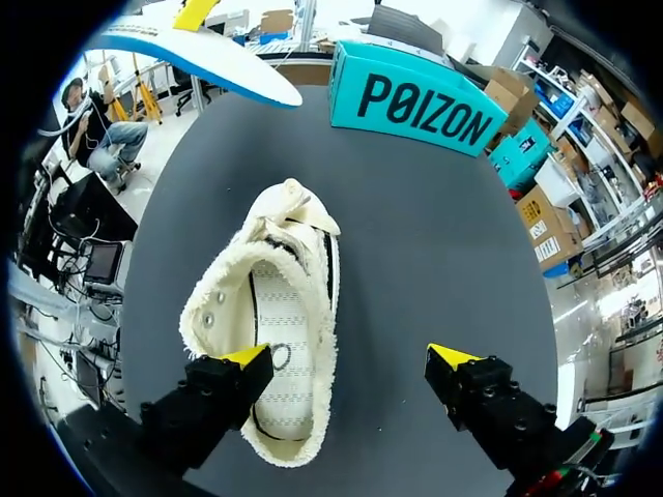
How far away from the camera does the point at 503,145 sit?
108.5cm

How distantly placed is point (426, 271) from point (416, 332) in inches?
3.01

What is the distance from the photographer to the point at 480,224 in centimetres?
31.3

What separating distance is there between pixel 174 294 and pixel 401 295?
258mm

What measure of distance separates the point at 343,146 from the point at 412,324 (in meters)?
0.29

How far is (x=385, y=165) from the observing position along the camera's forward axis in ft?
1.05

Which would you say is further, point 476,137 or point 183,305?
point 476,137

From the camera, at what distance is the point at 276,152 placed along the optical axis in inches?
11.47

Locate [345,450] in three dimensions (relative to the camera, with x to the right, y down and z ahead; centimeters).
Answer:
(0.0, 18.8, 15.9)

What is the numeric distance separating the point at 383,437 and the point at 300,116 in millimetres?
511

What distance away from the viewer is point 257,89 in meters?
0.11

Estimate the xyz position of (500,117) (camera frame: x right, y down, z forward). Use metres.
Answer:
(0.323, -0.304, 0.288)

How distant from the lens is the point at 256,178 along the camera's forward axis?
0.869ft

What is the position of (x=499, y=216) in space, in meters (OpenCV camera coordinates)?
(0.298, -0.090, 0.338)

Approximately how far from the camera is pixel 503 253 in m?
0.30

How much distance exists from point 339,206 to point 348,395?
0.22 meters

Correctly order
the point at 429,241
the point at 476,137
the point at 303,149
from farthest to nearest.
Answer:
1. the point at 476,137
2. the point at 303,149
3. the point at 429,241

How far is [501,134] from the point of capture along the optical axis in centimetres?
120.6

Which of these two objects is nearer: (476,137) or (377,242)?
(377,242)

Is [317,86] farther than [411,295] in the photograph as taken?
Yes

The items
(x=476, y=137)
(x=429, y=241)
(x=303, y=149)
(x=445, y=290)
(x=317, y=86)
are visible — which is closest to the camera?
(x=445, y=290)

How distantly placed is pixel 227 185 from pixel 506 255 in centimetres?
44.9

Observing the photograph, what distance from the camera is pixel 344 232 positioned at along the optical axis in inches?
10.01
